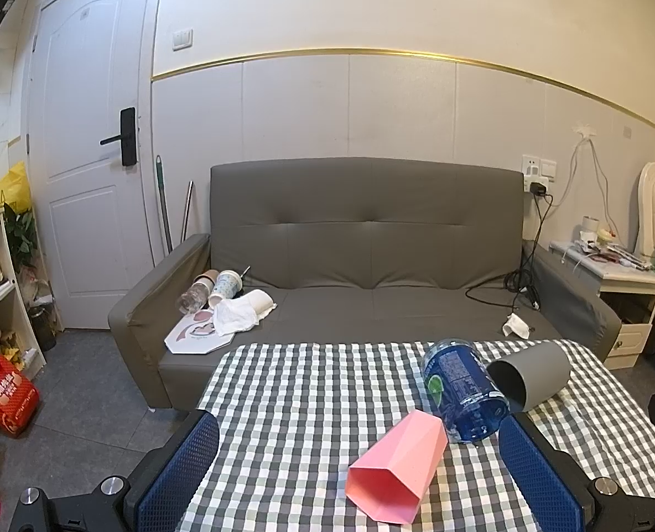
In this picture, how far from the camera is the grey cup at pixel column 534, row 384?
Answer: 30.2 centimetres
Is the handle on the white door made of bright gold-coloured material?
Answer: No, the handle on the door is black.
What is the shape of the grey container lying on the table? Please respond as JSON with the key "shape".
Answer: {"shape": "cylindrical"}
What's the depth to the grey sofa at pixel column 365, row 259?
Answer: 119.7 centimetres
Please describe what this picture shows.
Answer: The picture shows a room with a sofa against a pale wall and, in front of it, a table with a checked cloth holding several containers lying on their sides, with two gripper fingers visible at the lower edges.
Distance of the spot at pixel column 462, row 392 from the lens?
Answer: 29.2 centimetres
Compare the depth of the spot at pixel column 509, row 300 and the pink faceted cup at pixel column 399, row 469; which is closer to the camera?
Answer: the pink faceted cup at pixel column 399, row 469
